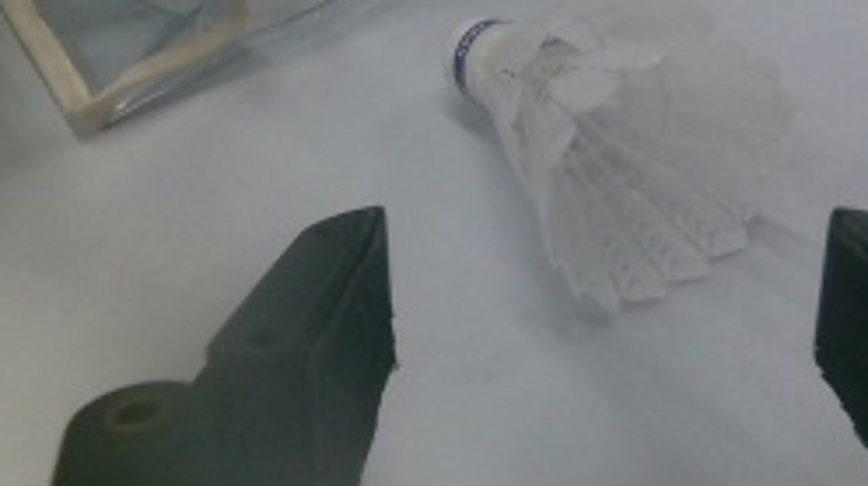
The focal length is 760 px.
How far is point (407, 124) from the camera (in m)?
0.23
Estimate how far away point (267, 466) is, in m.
0.07
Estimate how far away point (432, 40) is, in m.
0.26
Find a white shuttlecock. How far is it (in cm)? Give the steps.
Position in the image: (659, 204)
Edges: (576, 1), (713, 256)
Apparent span = √((713 − 576)² + (256 − 1)²) = 289 px
Actual span ≈ 7.0 cm
Distance = focal length × actual span / apparent span = 760 × 7.0 / 289 = 18.4 cm
